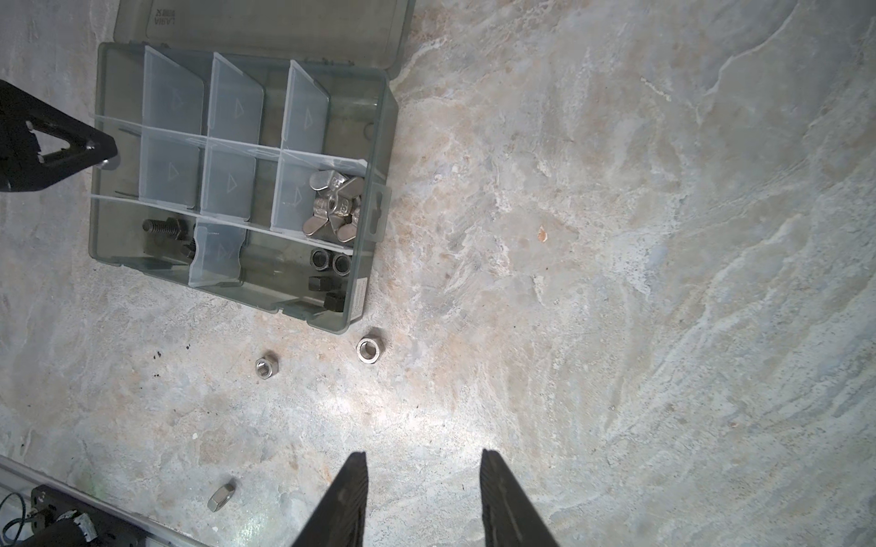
State the position of the lid relative to the fingertips of the gripper as x, y, z values in meters, with the camera axes being x right, y down, z forward.
Answer:
(-0.076, -0.280, 0.191)
Describe the silver nut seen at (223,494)'s position with the gripper's fingertips as the reference point: three values x, y, z in meters, camera axes x right, y down, z forward.
Answer:
(-0.226, 0.163, 0.256)
Could you estimate how far the black screw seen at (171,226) is from the gripper's fingertips in each direction? Please give signed x, y, z in meters, where the axes are x right, y down, z forward.
Answer:
(-0.272, -0.121, 0.241)
